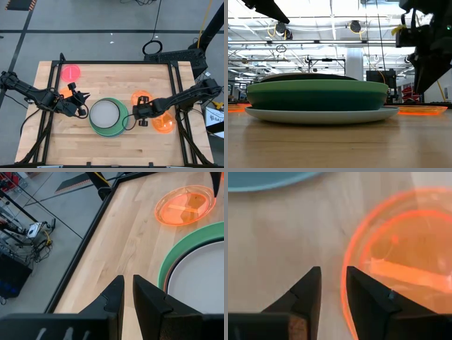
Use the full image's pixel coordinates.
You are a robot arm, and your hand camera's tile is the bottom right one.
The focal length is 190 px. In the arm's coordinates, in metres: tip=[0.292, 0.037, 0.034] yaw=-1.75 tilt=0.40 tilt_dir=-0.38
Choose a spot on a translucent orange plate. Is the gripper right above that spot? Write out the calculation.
Translucent orange plate: pixel (419, 263)
Going straight down, the gripper lands at: (323, 265)
Error right in the picture: about 0.083 m
Error up in the picture: about 0.001 m
Picture right, in the arm's axes = (cos(yaw), sin(yaw)) = (cos(-1.75), sin(-1.75)) = (-0.178, -0.984)
Picture up, in the arm's axes = (-sin(yaw), cos(yaw)) = (0.984, -0.178)
Move = error right * picture right + error up * picture up = 0.083 * (-0.178, -0.984) + 0.001 * (0.984, -0.178) = (-0.014, -0.082) m
Goal = tip + move = (0.292, 0.037) + (-0.014, -0.082) = (0.278, -0.045) m
Length of the move = sqrt((-0.014)^2 + (-0.082)^2) = 0.083 m
Lined up (within 0.02 m)? 0.083 >= 0.02, so no
